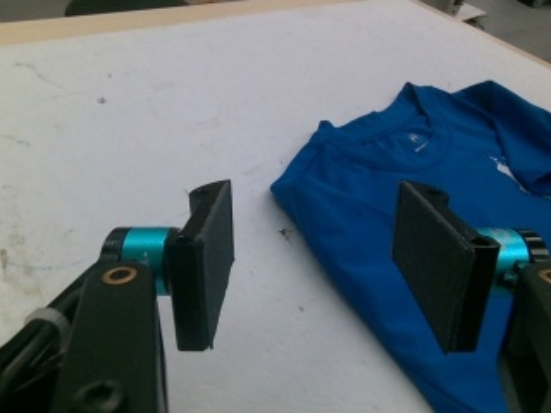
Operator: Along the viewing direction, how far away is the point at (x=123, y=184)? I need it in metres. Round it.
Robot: The depth is 0.20 m.
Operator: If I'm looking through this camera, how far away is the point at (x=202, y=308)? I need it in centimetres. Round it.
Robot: Around 8 cm.
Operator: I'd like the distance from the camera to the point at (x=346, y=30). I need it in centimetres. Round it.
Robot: It's 43 cm away.
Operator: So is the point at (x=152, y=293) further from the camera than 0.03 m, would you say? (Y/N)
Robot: Y
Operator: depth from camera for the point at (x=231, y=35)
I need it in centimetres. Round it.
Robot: About 36 cm.
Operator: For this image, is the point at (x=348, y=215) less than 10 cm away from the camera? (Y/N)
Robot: N
